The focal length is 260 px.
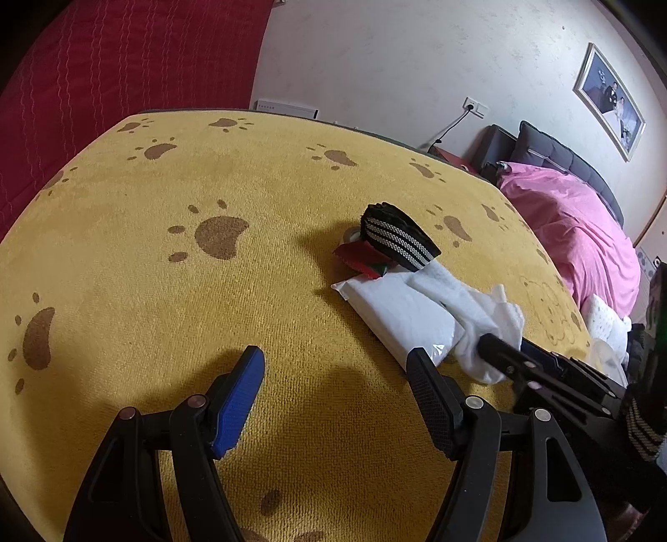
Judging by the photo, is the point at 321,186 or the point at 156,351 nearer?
the point at 156,351

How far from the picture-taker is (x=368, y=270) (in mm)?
156

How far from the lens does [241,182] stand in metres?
0.21

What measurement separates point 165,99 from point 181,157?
648mm

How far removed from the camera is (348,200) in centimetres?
23.4

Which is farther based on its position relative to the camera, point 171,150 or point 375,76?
point 375,76

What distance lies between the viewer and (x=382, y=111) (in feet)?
4.37

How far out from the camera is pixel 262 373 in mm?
113

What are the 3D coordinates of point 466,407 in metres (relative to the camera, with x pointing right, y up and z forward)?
(0.045, -0.042, 0.071)

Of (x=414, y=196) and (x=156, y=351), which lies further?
(x=414, y=196)

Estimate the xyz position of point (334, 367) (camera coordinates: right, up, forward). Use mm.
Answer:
(1, -45, 133)

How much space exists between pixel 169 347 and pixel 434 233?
24.7 cm

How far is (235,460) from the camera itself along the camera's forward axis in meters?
0.09

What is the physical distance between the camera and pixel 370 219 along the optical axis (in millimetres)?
156

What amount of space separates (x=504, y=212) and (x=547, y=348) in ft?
0.94

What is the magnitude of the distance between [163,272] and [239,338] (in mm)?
67

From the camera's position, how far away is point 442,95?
3.877 ft
